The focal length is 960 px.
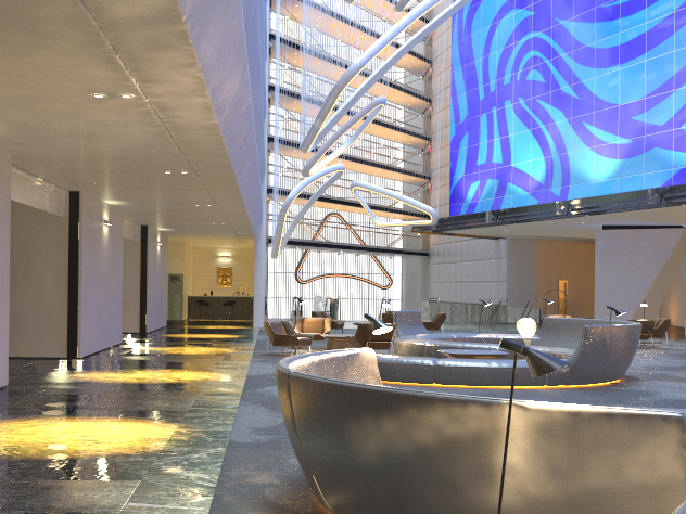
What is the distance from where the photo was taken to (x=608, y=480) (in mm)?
4445

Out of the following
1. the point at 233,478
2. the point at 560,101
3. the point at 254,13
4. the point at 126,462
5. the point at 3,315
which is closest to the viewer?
the point at 233,478

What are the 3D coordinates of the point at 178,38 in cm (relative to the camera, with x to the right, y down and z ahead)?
(-129, -171, 751)

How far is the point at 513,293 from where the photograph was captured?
50.9 metres

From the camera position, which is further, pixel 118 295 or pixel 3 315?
pixel 118 295

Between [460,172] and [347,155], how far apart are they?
11.5 metres

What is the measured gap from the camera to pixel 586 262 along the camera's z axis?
182ft

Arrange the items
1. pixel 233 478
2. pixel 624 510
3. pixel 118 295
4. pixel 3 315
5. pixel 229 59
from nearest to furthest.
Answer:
pixel 624 510 < pixel 233 478 < pixel 229 59 < pixel 3 315 < pixel 118 295

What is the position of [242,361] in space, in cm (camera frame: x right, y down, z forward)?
(-204, 213, 1943)

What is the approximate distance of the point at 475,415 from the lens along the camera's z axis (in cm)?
474

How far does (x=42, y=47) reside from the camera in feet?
25.5

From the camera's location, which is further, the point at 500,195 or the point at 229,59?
the point at 500,195

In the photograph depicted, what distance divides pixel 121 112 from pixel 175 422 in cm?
352

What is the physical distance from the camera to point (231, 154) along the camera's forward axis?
47.7ft

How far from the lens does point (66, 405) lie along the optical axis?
11908 mm

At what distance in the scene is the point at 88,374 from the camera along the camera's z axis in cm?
1601

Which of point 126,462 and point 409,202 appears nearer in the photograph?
point 126,462

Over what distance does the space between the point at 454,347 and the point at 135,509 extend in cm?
1385

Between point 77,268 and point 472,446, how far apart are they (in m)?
15.8

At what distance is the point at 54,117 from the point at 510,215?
1134 inches

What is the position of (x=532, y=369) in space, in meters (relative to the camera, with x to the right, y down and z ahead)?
(0.89, 0.53, 4.56)

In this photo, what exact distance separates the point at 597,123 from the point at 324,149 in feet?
33.0

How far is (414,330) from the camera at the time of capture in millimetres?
23495
